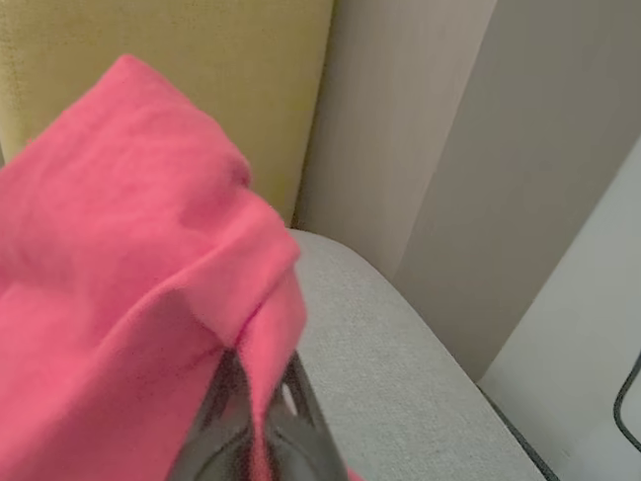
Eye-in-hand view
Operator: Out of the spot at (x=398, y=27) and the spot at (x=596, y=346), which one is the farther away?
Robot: The spot at (x=596, y=346)
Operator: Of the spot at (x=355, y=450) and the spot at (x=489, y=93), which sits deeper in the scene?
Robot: The spot at (x=489, y=93)
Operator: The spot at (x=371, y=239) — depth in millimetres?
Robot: Roughly 500 millimeters
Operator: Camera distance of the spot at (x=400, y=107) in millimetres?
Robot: Roughly 448 millimeters
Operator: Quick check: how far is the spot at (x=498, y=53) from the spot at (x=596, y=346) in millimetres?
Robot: Roughly 344 millimeters
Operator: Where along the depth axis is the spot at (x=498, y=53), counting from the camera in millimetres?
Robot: Roughly 386 millimeters
